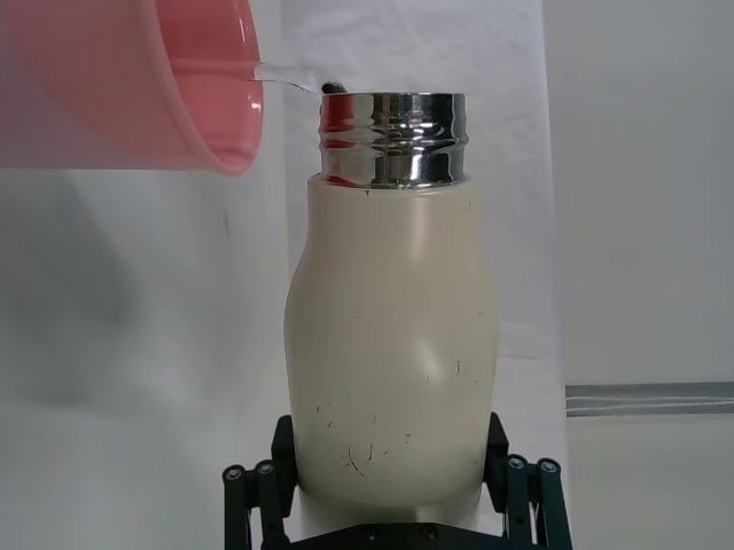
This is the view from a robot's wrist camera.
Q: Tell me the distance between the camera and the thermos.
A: Roughly 11.7cm
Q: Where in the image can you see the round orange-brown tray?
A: I can't tell, because I don't see any round orange-brown tray.
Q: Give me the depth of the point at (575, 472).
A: Roughly 75.3cm
